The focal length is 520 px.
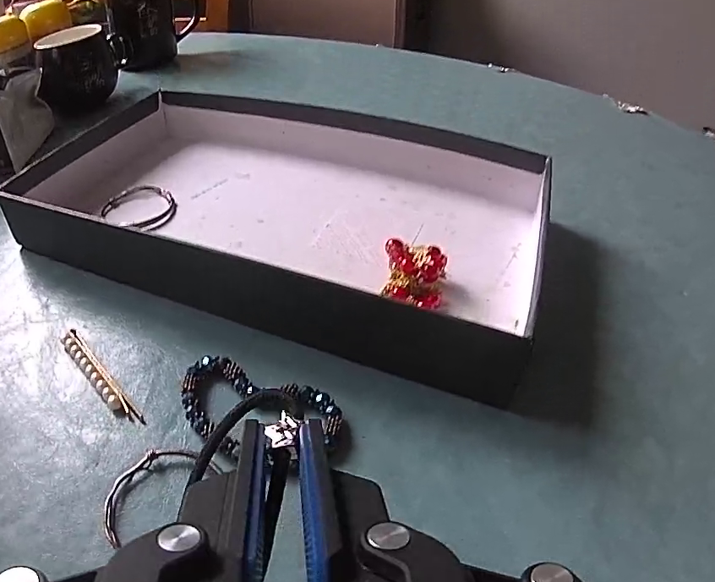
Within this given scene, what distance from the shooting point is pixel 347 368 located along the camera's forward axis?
223 millimetres

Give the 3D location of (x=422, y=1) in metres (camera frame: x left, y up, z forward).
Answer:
(-0.198, 0.761, 1.221)

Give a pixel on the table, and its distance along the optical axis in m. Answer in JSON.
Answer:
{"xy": [17, 518], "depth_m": 0.151}

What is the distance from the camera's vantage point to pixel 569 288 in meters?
0.276

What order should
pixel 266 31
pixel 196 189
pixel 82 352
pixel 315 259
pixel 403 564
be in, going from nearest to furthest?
pixel 403 564, pixel 82 352, pixel 315 259, pixel 196 189, pixel 266 31

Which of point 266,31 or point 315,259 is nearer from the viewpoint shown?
point 315,259

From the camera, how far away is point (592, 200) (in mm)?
355

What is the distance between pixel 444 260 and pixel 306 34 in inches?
42.61

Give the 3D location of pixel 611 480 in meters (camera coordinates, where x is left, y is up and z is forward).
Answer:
(-0.107, -0.075, 0.186)

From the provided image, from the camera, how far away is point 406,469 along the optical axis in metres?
0.187

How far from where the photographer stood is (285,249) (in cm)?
28.0

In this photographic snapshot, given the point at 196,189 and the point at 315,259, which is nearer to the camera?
the point at 315,259

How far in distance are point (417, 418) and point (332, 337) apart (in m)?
0.050

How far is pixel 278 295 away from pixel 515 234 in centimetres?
16.3

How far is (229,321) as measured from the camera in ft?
0.785

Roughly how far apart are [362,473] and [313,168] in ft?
0.742

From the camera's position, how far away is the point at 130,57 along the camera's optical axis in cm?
52.7

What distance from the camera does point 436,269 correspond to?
0.257 meters
